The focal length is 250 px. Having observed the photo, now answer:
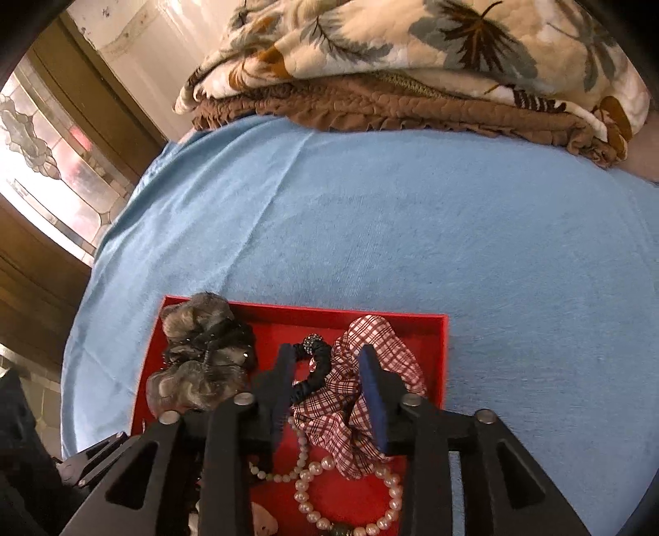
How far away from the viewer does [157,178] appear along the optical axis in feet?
1.275

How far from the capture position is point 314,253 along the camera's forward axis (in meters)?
0.224

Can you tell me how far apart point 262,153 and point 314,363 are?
31.3 centimetres

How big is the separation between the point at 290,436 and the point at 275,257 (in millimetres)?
156

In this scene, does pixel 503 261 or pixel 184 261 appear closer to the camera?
pixel 503 261

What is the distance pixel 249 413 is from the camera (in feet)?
0.234

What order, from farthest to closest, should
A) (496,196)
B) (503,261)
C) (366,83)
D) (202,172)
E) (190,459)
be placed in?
1. (202,172)
2. (366,83)
3. (496,196)
4. (503,261)
5. (190,459)

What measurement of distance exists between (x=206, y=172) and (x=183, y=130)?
0.738 meters

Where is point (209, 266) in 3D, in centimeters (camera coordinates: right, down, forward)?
(-12.8, -2.0, 25.8)

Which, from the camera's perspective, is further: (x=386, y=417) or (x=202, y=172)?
(x=202, y=172)

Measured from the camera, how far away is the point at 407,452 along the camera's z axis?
63 mm

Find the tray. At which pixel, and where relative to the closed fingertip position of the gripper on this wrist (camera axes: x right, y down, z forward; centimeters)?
(440,355), offset (6.5, 0.3, 0.1)

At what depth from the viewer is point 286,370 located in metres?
0.097

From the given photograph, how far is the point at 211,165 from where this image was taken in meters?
0.353

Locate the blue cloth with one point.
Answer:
[412, 226]

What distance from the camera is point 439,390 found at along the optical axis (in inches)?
4.61

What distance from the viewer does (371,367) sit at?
9.9 centimetres

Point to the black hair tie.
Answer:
(316, 371)

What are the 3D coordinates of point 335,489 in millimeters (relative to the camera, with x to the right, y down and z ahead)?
(7, 136, 128)

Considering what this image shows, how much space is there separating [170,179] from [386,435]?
1.707 ft
